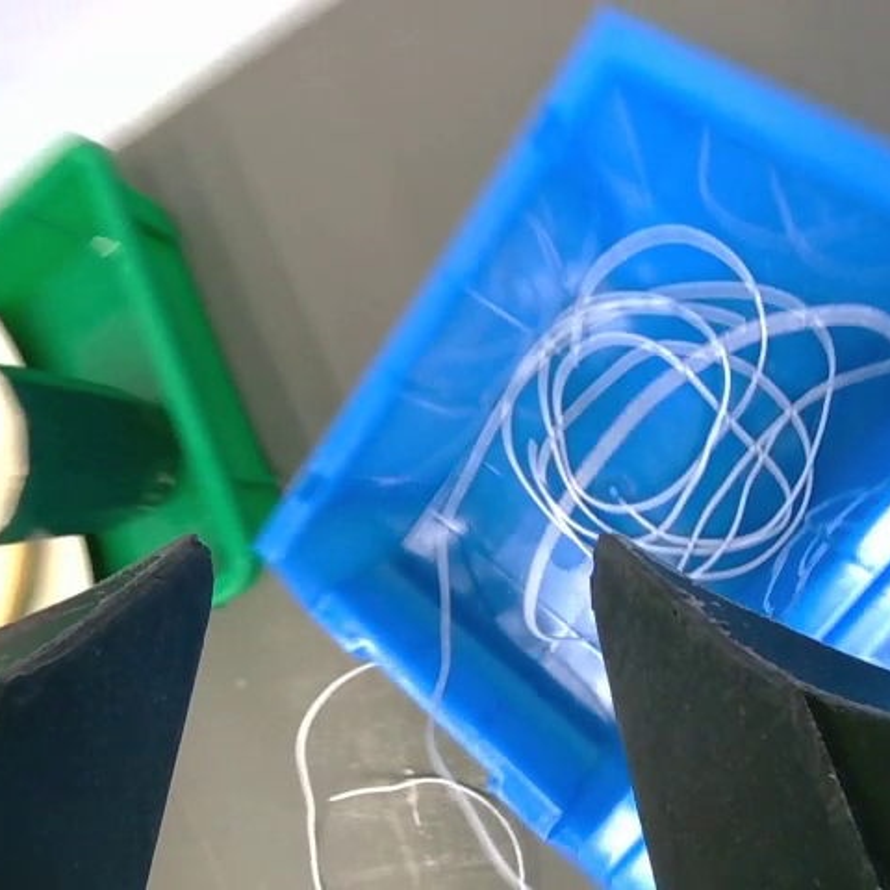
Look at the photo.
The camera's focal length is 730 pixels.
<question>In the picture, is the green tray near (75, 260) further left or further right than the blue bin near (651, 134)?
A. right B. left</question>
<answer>B</answer>
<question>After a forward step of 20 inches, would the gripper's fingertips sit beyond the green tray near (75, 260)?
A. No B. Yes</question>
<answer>B</answer>
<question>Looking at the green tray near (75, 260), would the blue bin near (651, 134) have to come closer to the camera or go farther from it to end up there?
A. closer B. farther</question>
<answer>B</answer>
